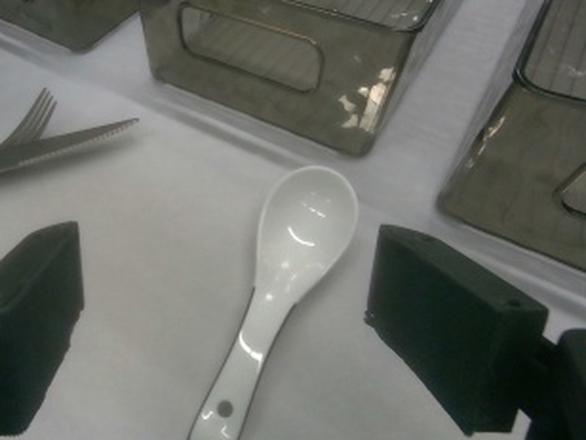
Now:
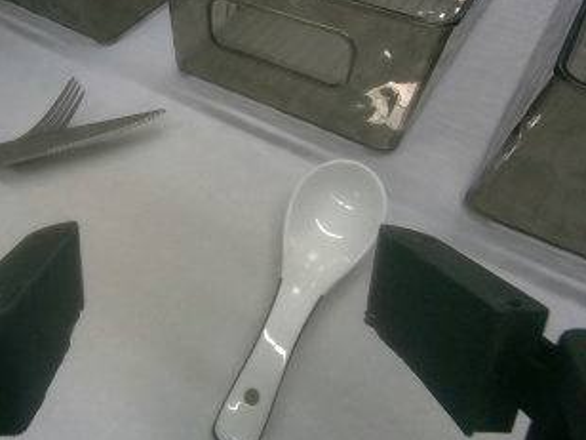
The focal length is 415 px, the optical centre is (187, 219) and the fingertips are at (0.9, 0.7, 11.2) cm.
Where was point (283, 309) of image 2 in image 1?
[257, 316]
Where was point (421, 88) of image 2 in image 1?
[390, 93]
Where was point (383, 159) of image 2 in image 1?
[356, 163]
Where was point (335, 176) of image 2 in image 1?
[307, 182]
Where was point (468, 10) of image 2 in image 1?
[431, 17]
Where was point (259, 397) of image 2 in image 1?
[232, 409]
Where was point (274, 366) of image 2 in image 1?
[249, 375]
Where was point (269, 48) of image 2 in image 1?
[241, 56]
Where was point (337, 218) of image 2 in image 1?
[309, 225]
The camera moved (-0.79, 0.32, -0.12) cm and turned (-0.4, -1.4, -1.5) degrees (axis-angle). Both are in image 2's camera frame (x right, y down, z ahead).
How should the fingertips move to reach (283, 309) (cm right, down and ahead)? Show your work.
In image 1: (257, 316)
Lens distortion: small
With the camera's turn undone = (257, 316) rotated by (0.4, 1.4, 1.5) degrees = (265, 315)
Shift in x = 265 - 283 = -18 px
Pixels from centre = 265 - 187 = 78 px
Depth = (focal length × move right - pixels from centre × move ahead) / shift = (415 × (-0.79) - 78 × (-0.12)) / (-18) = (-327.85 - (-9.36)) / (-18) = -318.49 / (-18) = 17.7 cm
Right of the camera = (x - centre x) × depth / focal length = (283 - 187) × 17.7 / 415 = 4.1 cm
Down from the camera = (y - centre y) × depth / focal length = (309 - 219) × 17.7 / 415 = 3.8 cm
From the fingertips = (right, down, depth) - fingertips = (4.1, 3.8, 17.7) - (0.9, 0.7, 11.2) = (3.2, 3.1, 6.5) cm
Between the fingers? no
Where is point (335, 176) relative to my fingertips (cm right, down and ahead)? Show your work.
In image 1: (307, 182)
Lens distortion: small
With the camera's turn undone = (307, 182) rotated by (0.4, 1.4, 1.5) degrees = (319, 182)
Shift in x = 319 - 335 = -16 px
Pixels from centre = 319 - 187 = 132 px
Depth = (focal length × move right - pixels from centre × move ahead) / shift = (415 × (-0.79) - 132 × (-0.12)) / (-16) = (-327.85 - (-15.84)) / (-16) = -312.01 / (-16) = 19.5 cm
Right of the camera = (x - centre x) × depth / focal length = (335 - 187) × 19.5 / 415 = 7.0 cm
Down from the camera = (y - centre y) × depth / focal length = (176 - 219) × 19.5 / 415 = -2.0 cm
From the fingertips = (right, down, depth) - fingertips = (7.0, -2.0, 19.5) - (0.9, 0.7, 11.2) = (6.1, -2.7, 8.3) cm
Between the fingers? no
